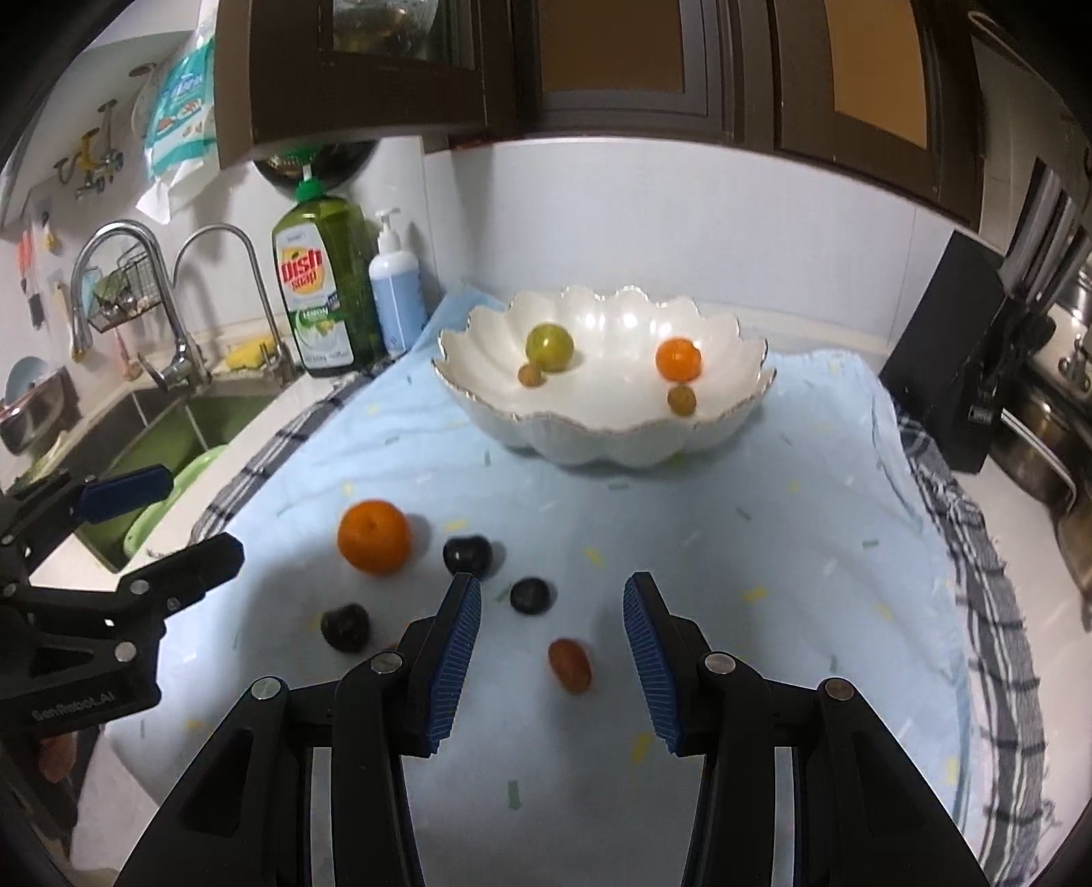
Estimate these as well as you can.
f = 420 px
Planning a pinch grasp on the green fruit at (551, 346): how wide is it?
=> 4.7 cm.
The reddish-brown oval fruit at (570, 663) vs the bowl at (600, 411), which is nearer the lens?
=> The reddish-brown oval fruit.
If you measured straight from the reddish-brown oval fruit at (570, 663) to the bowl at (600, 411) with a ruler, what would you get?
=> 22.7 cm.
